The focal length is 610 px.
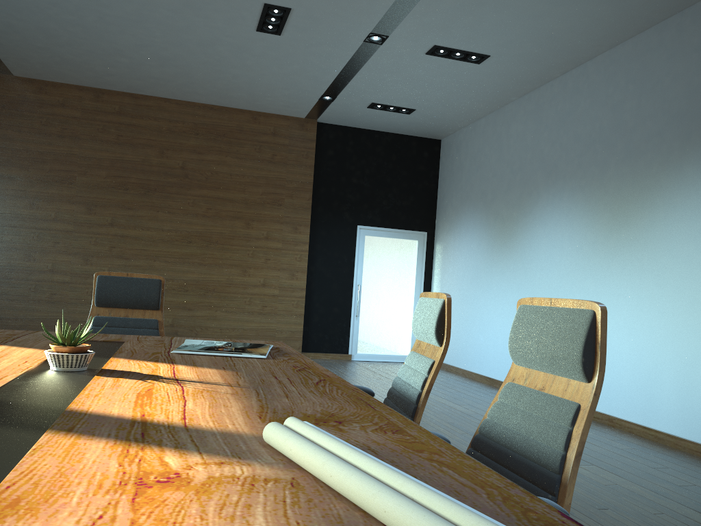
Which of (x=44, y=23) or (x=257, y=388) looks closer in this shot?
(x=257, y=388)

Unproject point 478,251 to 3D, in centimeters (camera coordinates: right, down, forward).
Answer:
(180, -55, 855)

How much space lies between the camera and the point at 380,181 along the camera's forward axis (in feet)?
32.1

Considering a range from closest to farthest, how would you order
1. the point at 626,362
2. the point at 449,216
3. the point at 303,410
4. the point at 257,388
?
the point at 303,410 → the point at 257,388 → the point at 626,362 → the point at 449,216

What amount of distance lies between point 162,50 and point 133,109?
196cm

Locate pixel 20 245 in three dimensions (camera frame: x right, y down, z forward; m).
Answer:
(-4.52, -0.62, 8.29)

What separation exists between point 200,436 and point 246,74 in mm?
7118

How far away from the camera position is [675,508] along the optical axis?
135 inches

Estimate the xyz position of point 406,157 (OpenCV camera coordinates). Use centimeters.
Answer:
(92, -217, 990)

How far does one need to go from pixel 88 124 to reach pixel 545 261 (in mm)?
6422

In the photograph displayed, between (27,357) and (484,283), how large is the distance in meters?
6.88

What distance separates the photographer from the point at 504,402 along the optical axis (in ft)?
5.94

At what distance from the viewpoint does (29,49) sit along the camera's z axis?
7218 mm

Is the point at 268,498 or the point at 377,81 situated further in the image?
the point at 377,81

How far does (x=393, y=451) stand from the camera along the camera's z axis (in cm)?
118

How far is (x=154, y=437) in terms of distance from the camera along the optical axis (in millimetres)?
1160

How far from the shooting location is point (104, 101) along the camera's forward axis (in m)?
8.55

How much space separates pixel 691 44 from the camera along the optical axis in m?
5.12

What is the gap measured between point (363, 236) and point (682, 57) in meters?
5.36

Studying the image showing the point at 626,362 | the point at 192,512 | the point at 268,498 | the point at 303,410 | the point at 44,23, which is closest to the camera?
the point at 192,512

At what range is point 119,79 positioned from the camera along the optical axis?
8.10m

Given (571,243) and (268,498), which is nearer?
(268,498)

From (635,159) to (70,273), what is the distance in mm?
7221
